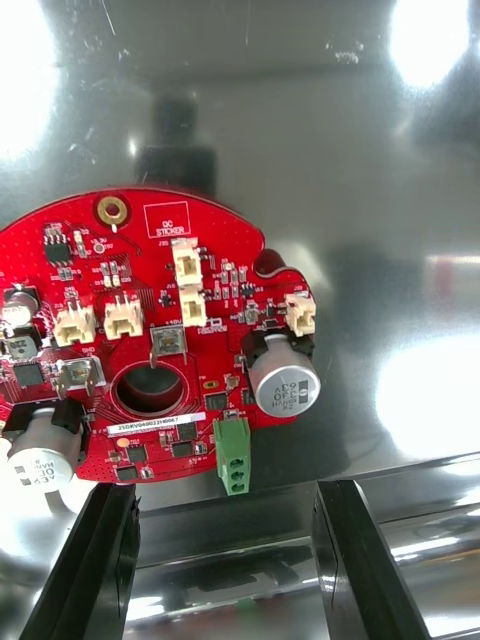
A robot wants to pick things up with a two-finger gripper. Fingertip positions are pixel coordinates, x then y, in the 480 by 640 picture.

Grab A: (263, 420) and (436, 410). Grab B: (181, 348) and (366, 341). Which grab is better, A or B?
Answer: B

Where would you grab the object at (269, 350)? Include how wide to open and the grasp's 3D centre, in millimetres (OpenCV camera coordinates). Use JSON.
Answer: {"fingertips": [[186, 357], [361, 348]], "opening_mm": 47, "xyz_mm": [12, 11, 102]}

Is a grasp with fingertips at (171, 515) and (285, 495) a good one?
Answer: No

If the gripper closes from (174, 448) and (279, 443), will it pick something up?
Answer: Yes

